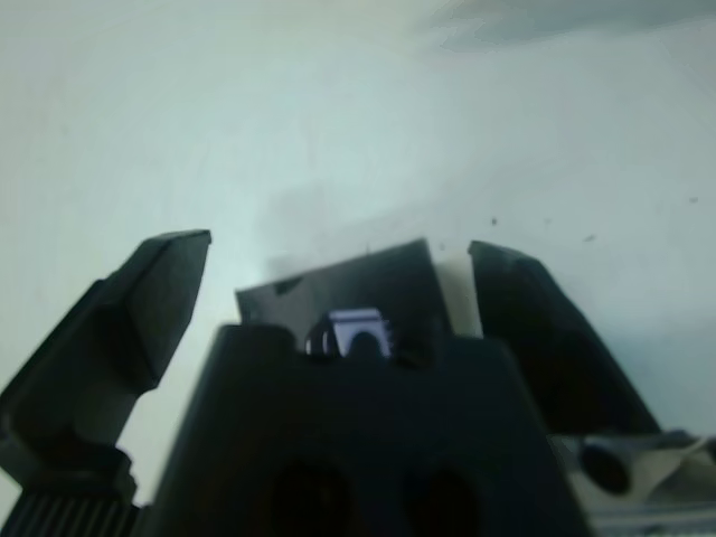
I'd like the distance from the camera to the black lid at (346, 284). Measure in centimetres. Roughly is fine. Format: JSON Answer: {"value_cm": 11}
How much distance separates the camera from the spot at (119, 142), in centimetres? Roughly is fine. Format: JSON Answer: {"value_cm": 19}
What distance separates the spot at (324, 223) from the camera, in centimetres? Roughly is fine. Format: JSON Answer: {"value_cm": 15}
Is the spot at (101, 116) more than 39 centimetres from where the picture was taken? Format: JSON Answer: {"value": false}
